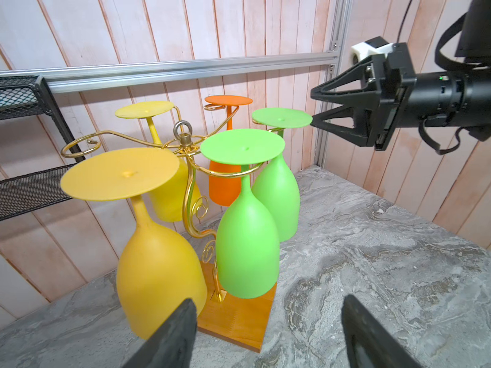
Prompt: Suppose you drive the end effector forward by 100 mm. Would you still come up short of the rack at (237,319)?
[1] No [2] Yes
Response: 2

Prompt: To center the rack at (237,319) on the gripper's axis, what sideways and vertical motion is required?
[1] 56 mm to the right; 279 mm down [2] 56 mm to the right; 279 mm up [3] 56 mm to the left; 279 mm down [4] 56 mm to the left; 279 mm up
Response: 3

